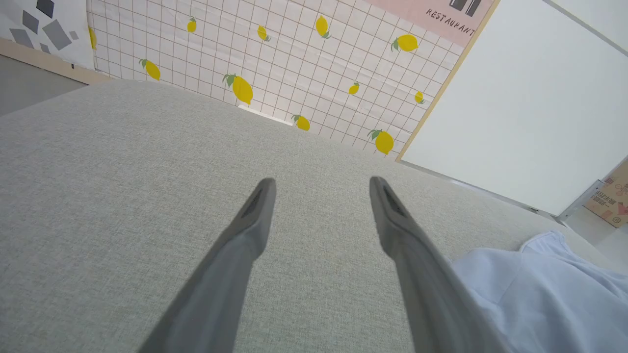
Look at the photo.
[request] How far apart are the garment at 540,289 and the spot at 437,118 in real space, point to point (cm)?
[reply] 101.4 cm
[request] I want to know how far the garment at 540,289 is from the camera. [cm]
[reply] 19.0 cm
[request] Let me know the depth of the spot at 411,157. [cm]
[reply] 120.1 cm
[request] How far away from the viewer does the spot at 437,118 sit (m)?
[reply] 1.077 m
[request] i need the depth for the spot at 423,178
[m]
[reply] 0.443 m
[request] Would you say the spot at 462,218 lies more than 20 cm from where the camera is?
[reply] Yep
